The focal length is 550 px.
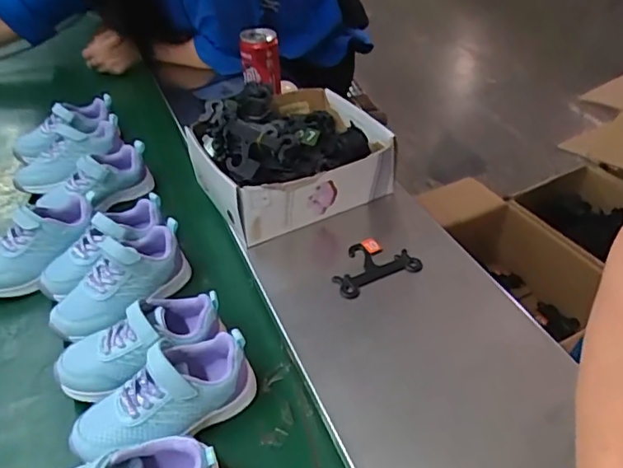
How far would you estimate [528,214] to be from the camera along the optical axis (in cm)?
154.2

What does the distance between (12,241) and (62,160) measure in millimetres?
187

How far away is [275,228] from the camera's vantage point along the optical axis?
0.674 metres

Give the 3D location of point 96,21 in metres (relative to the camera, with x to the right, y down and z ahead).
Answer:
(-0.520, -0.514, 1.333)

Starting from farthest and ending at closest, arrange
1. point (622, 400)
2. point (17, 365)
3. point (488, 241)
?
point (488, 241) → point (17, 365) → point (622, 400)

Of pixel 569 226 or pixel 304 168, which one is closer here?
pixel 304 168

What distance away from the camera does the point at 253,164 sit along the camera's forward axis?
0.653 m

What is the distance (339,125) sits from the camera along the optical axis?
0.819 m

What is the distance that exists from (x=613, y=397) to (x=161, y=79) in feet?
3.721

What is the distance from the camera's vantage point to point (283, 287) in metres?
0.680

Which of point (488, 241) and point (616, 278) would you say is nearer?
point (616, 278)

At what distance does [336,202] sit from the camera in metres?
0.699

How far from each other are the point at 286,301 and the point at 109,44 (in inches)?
31.77

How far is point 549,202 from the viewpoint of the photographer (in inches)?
61.74

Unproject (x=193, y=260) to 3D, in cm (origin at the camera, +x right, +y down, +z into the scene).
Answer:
(-14.7, 3.3, 68.7)

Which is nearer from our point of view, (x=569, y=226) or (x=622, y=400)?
(x=622, y=400)

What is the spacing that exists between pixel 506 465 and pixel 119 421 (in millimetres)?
476

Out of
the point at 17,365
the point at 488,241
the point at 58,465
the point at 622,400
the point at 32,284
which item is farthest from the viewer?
the point at 488,241

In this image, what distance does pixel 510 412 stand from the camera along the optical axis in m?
0.699

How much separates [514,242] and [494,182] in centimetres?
41.8

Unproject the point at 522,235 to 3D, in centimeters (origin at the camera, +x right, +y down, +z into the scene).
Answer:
(58.2, 0.3, 152.3)

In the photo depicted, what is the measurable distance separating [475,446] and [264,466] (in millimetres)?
328

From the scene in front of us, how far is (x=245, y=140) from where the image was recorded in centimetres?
67.3
